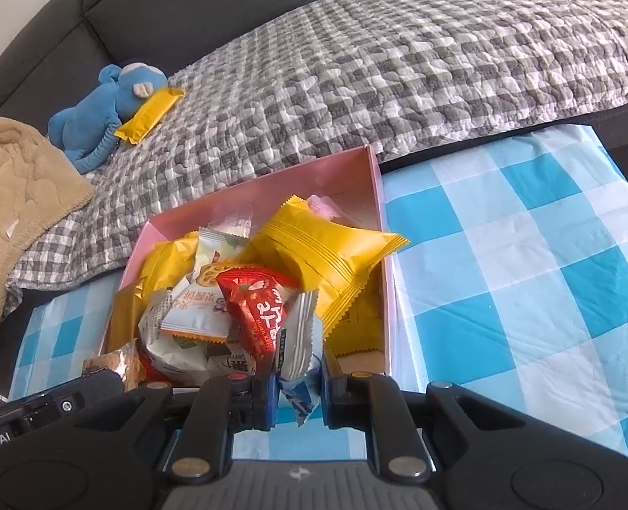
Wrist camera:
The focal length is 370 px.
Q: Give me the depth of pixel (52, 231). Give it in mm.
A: roughly 492 millimeters
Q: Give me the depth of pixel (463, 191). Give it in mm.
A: roughly 284 millimeters
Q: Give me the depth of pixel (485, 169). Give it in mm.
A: roughly 291 millimeters
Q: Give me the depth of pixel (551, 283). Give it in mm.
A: roughly 208 millimeters
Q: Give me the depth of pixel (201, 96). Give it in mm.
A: roughly 523 millimeters
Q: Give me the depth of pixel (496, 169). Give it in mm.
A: roughly 287 millimeters
